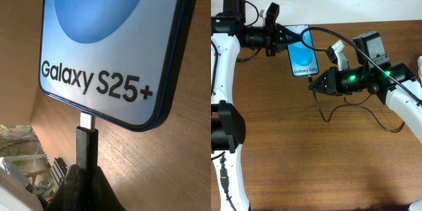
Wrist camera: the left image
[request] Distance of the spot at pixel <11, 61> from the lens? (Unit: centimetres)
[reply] 74.0
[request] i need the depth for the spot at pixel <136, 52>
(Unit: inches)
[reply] 2.5
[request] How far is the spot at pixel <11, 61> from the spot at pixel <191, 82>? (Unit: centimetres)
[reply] 68.6
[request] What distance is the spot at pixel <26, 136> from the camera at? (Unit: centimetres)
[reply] 243.1
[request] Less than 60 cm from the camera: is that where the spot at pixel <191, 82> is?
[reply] Yes.
